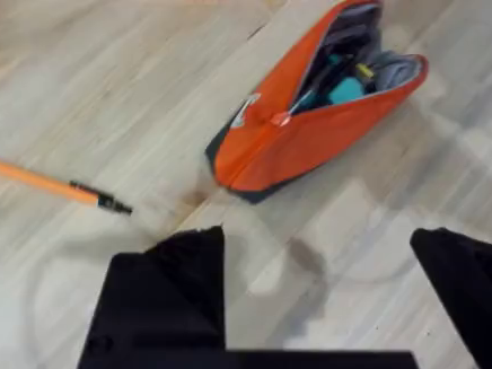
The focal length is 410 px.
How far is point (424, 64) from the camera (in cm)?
38.5
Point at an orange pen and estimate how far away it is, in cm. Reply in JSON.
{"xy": [75, 191], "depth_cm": 38.7}
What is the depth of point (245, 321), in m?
0.400
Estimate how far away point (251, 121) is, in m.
0.361
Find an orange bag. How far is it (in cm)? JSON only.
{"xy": [280, 137], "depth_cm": 33.9}
